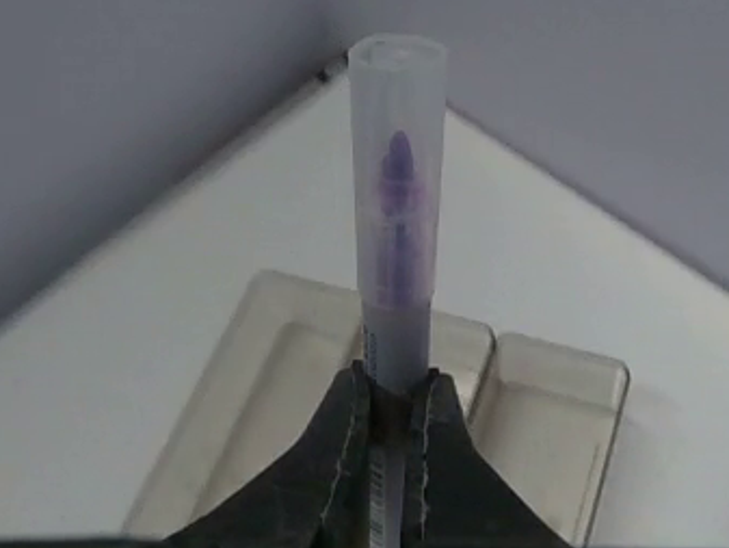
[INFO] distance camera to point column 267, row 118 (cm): 72
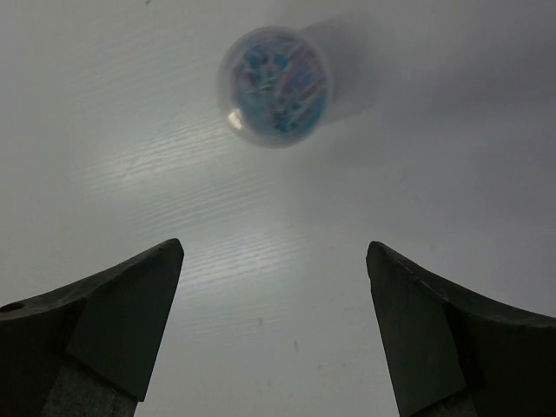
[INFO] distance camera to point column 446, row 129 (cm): 22
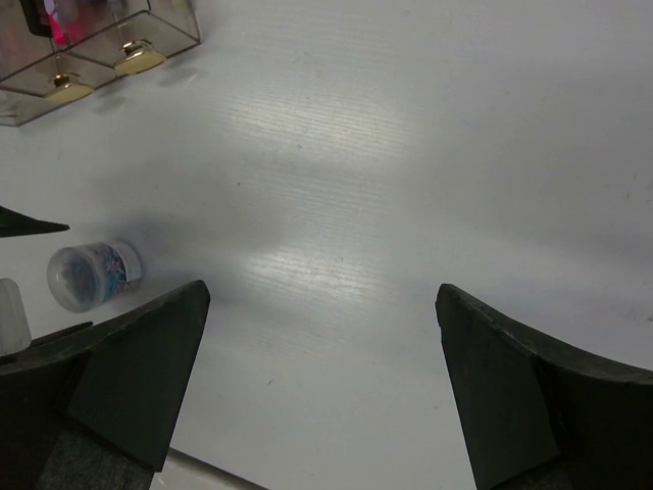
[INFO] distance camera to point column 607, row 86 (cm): 26
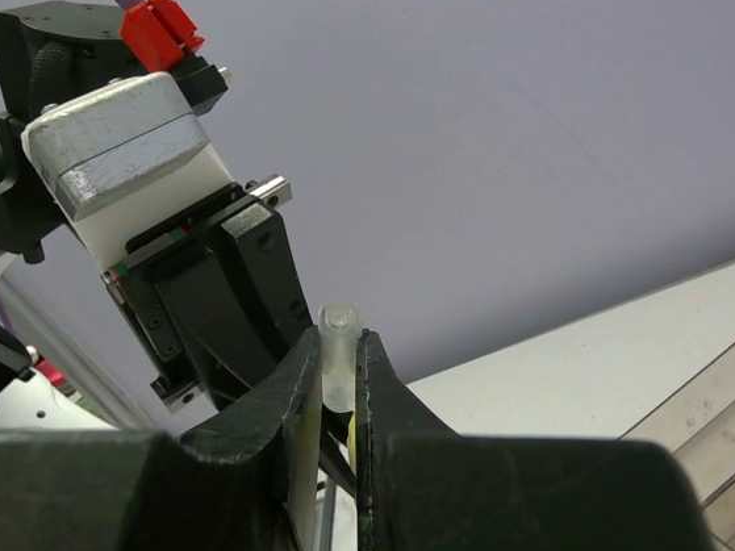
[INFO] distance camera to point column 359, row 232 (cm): 64
